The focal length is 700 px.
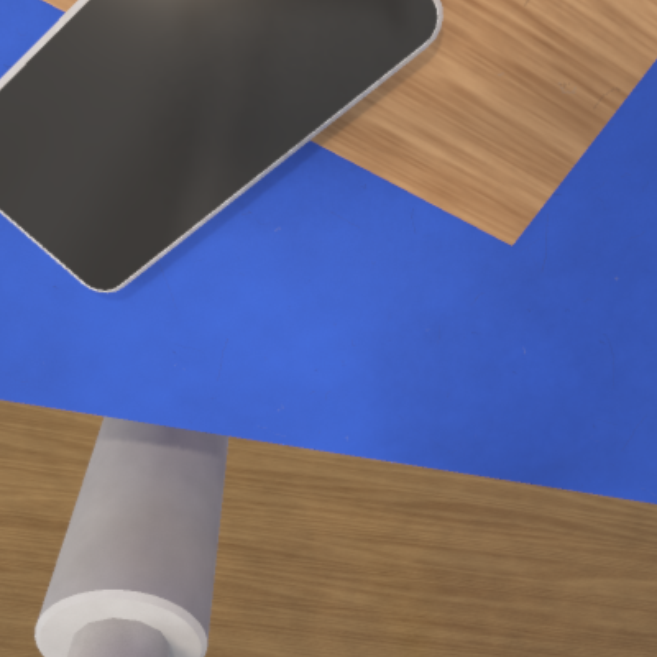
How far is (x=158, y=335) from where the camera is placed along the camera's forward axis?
28.5 centimetres

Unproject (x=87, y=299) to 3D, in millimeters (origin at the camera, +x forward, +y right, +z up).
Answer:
(274, -94, 11)

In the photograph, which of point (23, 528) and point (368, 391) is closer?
point (368, 391)

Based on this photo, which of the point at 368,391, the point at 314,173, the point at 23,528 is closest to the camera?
the point at 314,173

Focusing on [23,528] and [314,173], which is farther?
[23,528]

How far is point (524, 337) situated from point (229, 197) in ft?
0.445

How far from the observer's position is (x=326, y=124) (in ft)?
0.760

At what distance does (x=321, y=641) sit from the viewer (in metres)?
1.492

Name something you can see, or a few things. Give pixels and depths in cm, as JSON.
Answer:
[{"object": "phone", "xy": [196, 68], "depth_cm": 21.9}]

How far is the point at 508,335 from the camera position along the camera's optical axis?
294mm

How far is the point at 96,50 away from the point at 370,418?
0.603 feet

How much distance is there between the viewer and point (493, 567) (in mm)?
1378

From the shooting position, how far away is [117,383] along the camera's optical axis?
29.8cm

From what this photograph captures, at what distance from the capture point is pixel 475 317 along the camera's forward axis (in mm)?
288

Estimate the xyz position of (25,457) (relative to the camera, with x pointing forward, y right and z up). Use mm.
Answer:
(1161, -503, -214)

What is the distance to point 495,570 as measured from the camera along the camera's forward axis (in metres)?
1.384

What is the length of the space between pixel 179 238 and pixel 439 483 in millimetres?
1064
